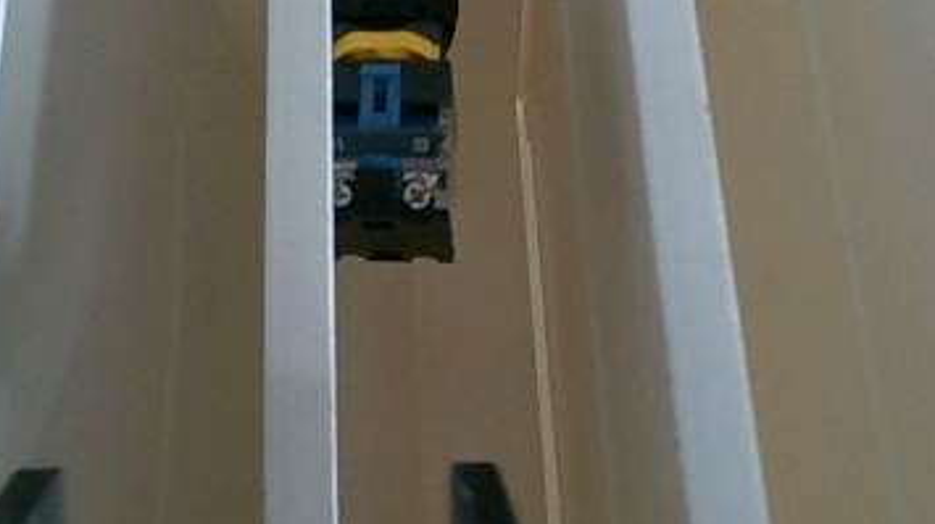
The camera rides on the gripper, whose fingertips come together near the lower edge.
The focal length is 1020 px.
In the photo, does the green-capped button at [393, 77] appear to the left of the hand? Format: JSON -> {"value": false}
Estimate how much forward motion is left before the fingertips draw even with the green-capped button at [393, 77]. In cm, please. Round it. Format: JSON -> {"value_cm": 5}
